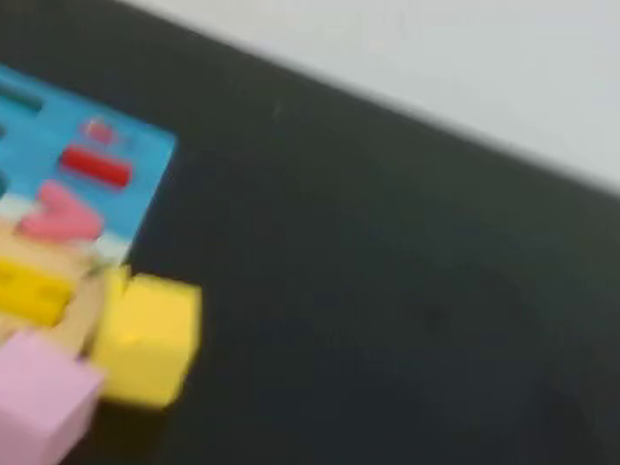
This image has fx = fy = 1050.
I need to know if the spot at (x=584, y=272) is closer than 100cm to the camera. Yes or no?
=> yes
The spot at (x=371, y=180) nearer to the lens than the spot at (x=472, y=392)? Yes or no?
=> no
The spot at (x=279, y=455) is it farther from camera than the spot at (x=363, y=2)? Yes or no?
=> no
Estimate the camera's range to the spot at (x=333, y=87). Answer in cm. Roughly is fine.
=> 53
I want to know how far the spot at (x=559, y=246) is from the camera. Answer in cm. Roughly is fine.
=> 52
